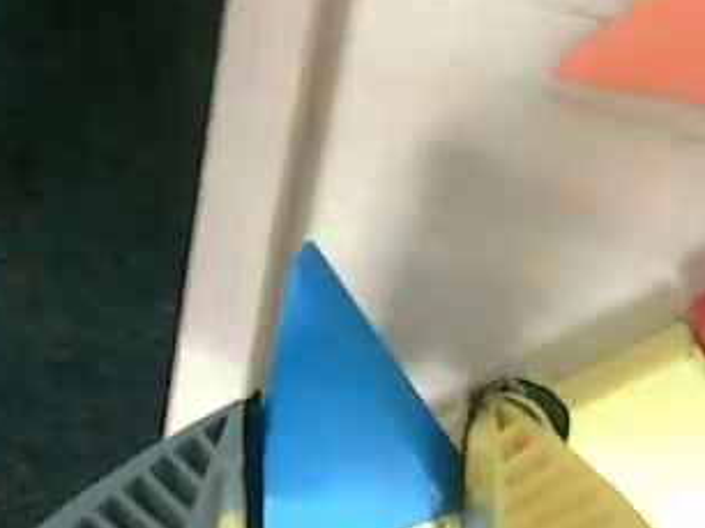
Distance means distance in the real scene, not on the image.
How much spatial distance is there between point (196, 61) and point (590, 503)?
0.068 meters

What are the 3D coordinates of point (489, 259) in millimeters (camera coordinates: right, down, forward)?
(16, -1, 125)

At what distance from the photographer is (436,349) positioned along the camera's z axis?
0.130 meters

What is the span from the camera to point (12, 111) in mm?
131

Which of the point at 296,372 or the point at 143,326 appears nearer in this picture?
the point at 296,372

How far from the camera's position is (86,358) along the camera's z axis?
0.142 m

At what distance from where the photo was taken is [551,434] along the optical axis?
0.117 m

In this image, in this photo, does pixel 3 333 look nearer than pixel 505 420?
No

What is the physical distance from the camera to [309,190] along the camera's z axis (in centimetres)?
12.7

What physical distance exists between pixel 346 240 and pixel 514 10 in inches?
1.31

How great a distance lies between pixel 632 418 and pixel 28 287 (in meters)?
0.079

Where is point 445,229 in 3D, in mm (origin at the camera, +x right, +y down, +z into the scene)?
(11, -4, 125)

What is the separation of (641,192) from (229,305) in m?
0.052

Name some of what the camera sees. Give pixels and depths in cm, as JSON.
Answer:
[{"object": "small blue triangle", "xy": [332, 393], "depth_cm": 11.8}, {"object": "square wooden tray", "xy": [293, 35], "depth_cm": 12.0}]

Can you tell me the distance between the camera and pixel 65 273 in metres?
0.138

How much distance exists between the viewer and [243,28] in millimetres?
120

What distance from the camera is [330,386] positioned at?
0.388 feet
